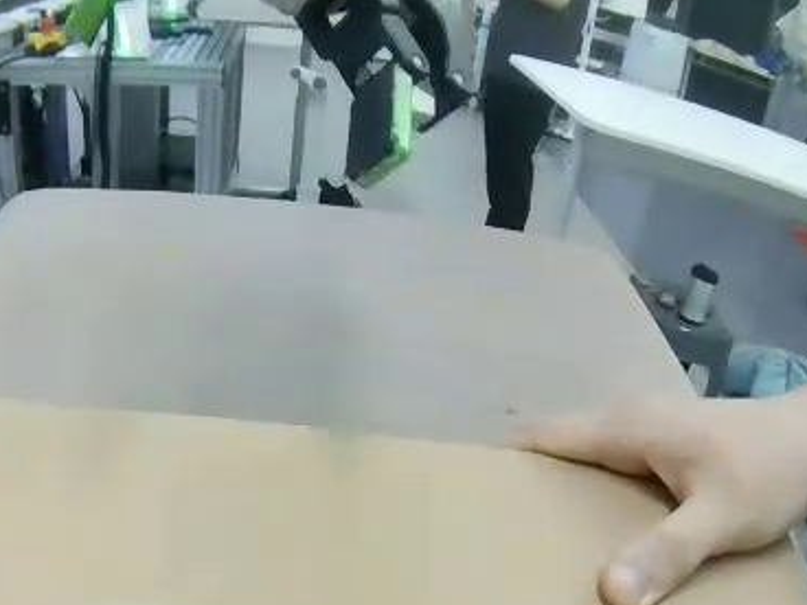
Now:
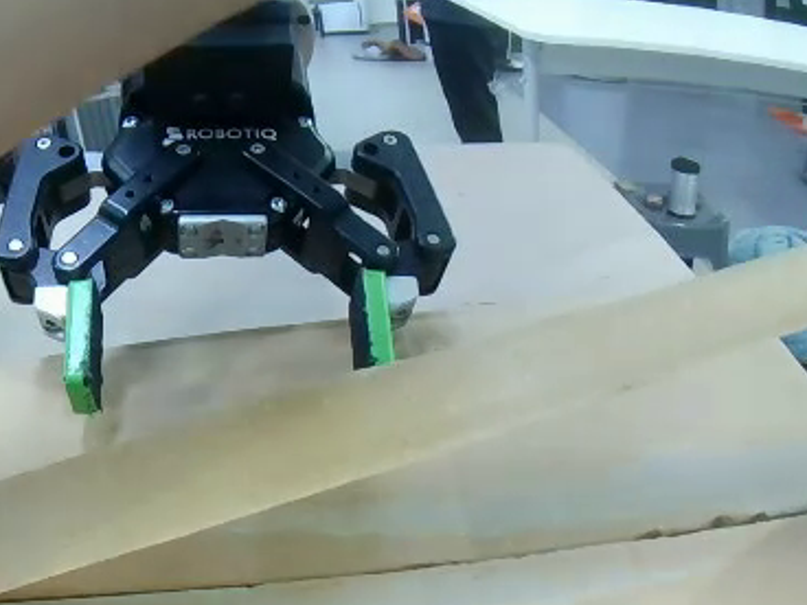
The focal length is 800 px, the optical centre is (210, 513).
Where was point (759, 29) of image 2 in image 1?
[800, 155]
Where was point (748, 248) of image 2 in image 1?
[747, 365]
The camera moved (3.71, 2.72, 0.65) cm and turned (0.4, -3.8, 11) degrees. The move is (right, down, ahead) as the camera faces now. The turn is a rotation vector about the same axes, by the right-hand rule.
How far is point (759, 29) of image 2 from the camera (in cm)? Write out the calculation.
Match in image 1: (800, 155)
Lens distortion: too large to triangulate
Depth ≈ 136.6 cm
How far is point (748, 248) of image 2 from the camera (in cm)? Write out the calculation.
Match in image 1: (747, 365)
Lens distortion: too large to triangulate
Depth ≈ 178.9 cm
